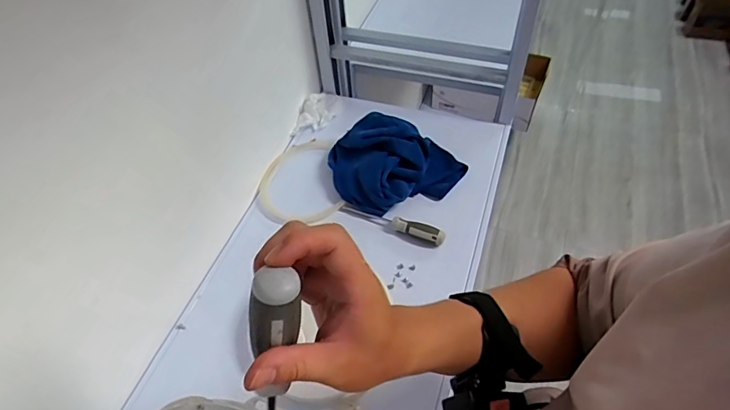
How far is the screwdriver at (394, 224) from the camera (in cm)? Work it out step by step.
Edge pixels: (346, 205), (444, 241)
True size across the view ~ 17.5 cm
Apparent size = sqrt((444 - 346)**2 + (241 - 205)**2) = 104 px
Focal length ~ 460 px
Distance = focal length * true size / apparent size = 460 * 17.5 / 104 = 77.4 cm
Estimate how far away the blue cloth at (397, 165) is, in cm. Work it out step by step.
Edge pixels: (348, 130), (440, 200)
True size across the view ~ 20.5 cm
Apparent size = sqrt((440 - 348)**2 + (200 - 130)**2) = 116 px
Distance = focal length * true size / apparent size = 460 * 20.5 / 116 = 81.3 cm
